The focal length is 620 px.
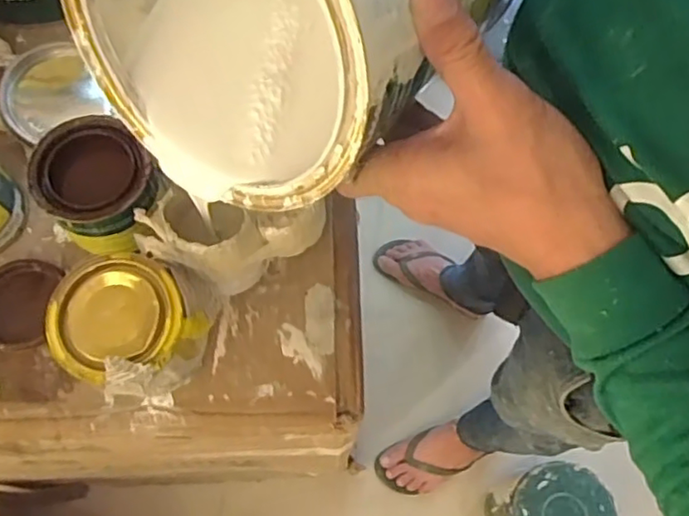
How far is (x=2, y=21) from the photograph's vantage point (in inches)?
19.46

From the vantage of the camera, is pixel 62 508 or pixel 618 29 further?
pixel 62 508

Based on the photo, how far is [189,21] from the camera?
340mm

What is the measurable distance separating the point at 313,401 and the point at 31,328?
190 millimetres

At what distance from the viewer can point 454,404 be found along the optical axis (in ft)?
4.159

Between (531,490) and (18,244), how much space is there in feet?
2.878

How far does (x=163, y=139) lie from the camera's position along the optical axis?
323 mm

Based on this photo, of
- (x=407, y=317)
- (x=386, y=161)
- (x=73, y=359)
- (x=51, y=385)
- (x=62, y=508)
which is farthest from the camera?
(x=407, y=317)

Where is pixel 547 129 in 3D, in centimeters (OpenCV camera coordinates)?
(8.7, -5.5, 26.6)

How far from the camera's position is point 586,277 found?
0.266 m

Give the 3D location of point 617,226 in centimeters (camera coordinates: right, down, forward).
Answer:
(11.8, -1.3, 26.7)

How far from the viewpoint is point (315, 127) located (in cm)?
31.3

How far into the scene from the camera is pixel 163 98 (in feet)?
1.061

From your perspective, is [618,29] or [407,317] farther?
[407,317]

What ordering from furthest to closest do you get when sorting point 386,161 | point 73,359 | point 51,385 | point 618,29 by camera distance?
1. point 51,385
2. point 73,359
3. point 386,161
4. point 618,29

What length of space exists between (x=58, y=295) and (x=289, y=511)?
41.55 inches

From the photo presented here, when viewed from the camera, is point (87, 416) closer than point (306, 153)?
No

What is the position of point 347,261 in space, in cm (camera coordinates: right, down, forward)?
(0.2, 0.3, 44.0)

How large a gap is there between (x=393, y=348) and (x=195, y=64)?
1.062 m

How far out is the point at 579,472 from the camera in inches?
40.31

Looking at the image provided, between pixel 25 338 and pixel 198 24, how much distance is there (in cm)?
22.9

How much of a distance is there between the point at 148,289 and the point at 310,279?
122 mm

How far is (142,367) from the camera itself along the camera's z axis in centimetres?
32.8
